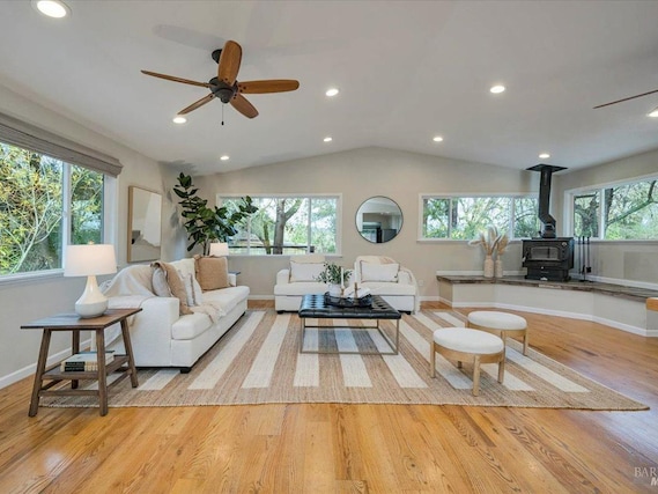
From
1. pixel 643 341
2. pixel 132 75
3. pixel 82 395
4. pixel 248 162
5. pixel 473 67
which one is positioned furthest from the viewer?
pixel 248 162

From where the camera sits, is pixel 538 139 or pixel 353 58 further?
pixel 538 139

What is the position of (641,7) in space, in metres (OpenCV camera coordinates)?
(2.19, -1.68, 2.31)

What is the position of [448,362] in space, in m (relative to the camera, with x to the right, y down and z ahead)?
(1.17, 1.14, 3.16)

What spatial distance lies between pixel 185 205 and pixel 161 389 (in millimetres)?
3851

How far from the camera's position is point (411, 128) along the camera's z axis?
5.06 meters

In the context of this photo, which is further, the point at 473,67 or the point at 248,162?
the point at 248,162

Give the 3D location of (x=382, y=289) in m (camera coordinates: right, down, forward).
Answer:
(0.83, 0.67, 4.99)

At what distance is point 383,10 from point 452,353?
106 inches

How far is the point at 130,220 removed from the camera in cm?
413

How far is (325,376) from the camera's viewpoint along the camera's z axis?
276cm

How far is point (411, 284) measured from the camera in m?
5.16

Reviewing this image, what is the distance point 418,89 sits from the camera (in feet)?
12.3

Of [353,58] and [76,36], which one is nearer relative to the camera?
[76,36]

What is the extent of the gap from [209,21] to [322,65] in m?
1.13

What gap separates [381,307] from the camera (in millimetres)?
3449

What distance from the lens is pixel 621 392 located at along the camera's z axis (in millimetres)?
2605

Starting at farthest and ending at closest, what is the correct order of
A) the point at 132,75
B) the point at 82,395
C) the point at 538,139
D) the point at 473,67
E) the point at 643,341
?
the point at 538,139, the point at 643,341, the point at 473,67, the point at 132,75, the point at 82,395

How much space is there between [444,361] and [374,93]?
3.09 meters

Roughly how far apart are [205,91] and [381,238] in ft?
13.8

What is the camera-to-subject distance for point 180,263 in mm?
3986

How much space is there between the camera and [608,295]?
464 cm

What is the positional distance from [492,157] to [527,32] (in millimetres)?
3505
